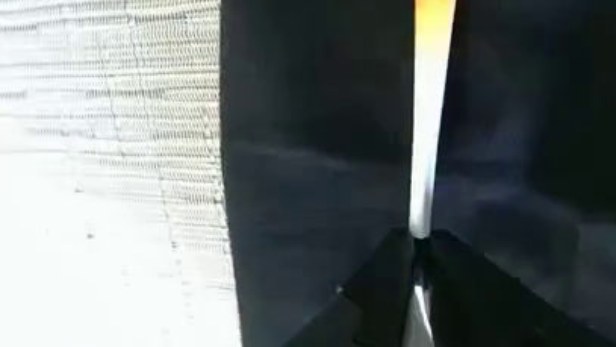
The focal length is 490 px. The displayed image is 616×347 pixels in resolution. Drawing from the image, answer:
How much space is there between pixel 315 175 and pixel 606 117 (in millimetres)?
61

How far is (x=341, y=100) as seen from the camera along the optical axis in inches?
4.12

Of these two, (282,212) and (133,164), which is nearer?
(282,212)

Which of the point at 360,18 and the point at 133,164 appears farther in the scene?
the point at 133,164

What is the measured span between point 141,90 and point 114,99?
11 millimetres

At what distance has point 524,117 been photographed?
91mm

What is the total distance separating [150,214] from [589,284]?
0.423ft

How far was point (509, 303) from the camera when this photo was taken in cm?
6.6

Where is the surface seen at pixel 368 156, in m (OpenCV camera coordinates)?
(0.013, -0.004, 0.105)

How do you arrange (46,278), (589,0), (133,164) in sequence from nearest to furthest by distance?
(589,0), (133,164), (46,278)

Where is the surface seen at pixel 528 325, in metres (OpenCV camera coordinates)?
(0.029, 0.020, 0.060)

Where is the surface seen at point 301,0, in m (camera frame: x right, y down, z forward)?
(-0.001, -0.036, 0.104)

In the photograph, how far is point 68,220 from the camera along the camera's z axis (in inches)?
7.13

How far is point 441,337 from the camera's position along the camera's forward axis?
0.088 meters

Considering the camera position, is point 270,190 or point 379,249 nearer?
point 379,249

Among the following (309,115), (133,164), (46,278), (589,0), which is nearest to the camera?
(589,0)

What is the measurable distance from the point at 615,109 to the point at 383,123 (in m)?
0.045

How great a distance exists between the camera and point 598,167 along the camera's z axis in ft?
0.287

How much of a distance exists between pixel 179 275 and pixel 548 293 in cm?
11.6

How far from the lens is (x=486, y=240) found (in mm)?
100

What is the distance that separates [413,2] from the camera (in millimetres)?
94

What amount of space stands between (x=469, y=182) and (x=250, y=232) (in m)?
0.056

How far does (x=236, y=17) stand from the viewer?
0.373ft
